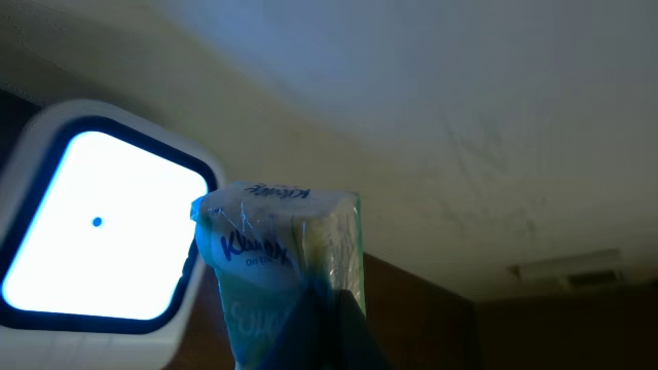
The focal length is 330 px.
Q1. What's the range from the camera to the point at (425, 126) (m)?
A1. About 0.234 m

Q2. What's the range from the camera to the point at (194, 117) (m)?
A2. About 0.229 m

Q3. What's the range from the camera to the point at (280, 286) (m)?
A3. About 0.088 m

